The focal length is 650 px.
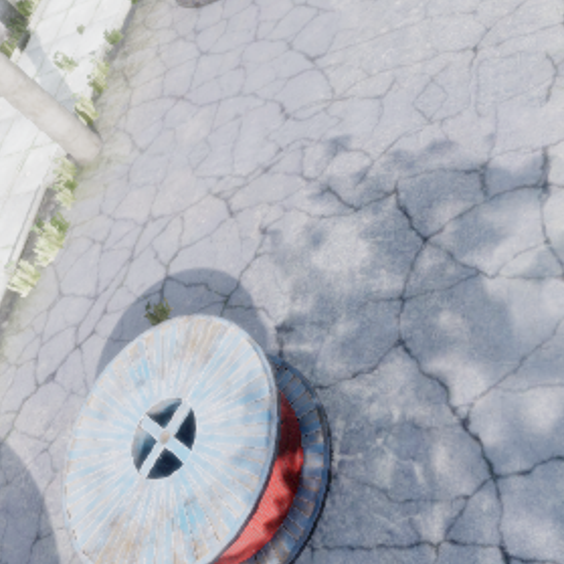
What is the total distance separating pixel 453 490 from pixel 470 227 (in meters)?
2.19

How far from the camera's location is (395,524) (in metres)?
4.96

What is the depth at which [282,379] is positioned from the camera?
5.96m

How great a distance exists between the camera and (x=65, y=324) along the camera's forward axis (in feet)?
26.2

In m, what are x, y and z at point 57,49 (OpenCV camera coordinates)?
(-4.43, -4.62, 12.17)

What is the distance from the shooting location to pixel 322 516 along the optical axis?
17.3 ft

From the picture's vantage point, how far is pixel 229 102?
8.44 meters

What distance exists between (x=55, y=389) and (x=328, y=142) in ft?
13.7

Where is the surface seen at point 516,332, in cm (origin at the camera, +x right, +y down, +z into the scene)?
(181, 35, 512)

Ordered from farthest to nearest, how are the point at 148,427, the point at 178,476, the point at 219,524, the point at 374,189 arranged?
the point at 374,189 > the point at 148,427 > the point at 178,476 > the point at 219,524

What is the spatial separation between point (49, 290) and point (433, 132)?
5.27 meters

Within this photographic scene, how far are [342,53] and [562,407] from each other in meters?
4.92

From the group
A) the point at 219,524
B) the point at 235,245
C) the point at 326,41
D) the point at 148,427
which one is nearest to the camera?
the point at 219,524

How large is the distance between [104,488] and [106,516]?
0.23 meters

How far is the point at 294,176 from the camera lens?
282 inches

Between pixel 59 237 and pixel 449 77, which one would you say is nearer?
pixel 449 77

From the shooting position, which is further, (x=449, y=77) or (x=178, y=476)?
(x=449, y=77)

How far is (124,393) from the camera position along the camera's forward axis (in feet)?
18.6

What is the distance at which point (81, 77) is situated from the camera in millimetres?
11022

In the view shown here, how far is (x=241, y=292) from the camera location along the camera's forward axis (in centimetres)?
676

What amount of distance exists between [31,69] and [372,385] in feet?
33.6

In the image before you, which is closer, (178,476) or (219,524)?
(219,524)

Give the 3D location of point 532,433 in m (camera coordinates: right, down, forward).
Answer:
(1.76, 1.02, 4.75)
